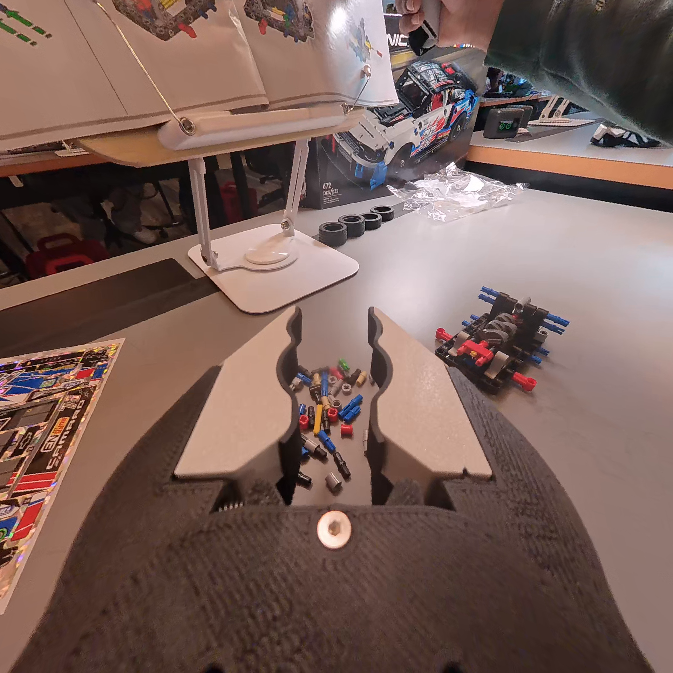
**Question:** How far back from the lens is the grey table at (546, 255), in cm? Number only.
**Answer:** 38.8

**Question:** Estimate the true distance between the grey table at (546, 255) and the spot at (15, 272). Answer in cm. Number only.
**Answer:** 210.7

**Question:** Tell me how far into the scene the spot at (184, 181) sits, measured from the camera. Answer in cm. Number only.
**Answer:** 177.2

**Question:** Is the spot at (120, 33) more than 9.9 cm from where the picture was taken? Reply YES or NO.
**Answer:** YES

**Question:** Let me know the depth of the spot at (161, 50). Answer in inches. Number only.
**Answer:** 7.9

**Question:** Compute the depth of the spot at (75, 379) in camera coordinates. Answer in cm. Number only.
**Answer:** 24.2

